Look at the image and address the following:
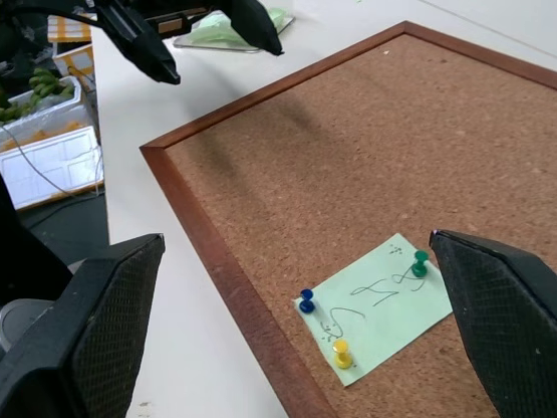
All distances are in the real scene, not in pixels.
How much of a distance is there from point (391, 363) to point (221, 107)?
27.2 cm

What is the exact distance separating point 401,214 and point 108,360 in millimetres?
199

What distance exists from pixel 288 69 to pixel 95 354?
0.37 meters

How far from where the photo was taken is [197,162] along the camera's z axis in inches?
12.03

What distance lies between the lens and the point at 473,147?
10.38 inches

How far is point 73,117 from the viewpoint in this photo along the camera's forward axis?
1535mm

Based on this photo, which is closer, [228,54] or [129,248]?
[129,248]

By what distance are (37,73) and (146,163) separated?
5.316ft

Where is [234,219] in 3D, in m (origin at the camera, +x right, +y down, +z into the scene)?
(-0.029, 0.007, 0.256)

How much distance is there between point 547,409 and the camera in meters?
0.06

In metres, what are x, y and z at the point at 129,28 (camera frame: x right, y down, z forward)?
(-0.100, -0.121, 0.259)

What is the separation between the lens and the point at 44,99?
5.079 feet

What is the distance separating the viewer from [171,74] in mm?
256

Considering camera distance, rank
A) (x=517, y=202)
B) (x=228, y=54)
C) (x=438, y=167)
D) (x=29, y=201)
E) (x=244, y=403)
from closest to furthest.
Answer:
1. (x=244, y=403)
2. (x=517, y=202)
3. (x=438, y=167)
4. (x=228, y=54)
5. (x=29, y=201)

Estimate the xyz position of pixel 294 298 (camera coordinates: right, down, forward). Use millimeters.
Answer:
(8, 47, 209)

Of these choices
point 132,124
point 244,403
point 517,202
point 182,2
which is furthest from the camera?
point 132,124

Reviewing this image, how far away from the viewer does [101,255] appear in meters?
0.08

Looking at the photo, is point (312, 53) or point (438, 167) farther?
point (312, 53)

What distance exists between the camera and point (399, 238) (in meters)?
0.22

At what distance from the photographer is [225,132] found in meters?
0.33

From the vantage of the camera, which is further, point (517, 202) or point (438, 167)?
point (438, 167)

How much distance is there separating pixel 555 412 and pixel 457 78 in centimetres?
30.7
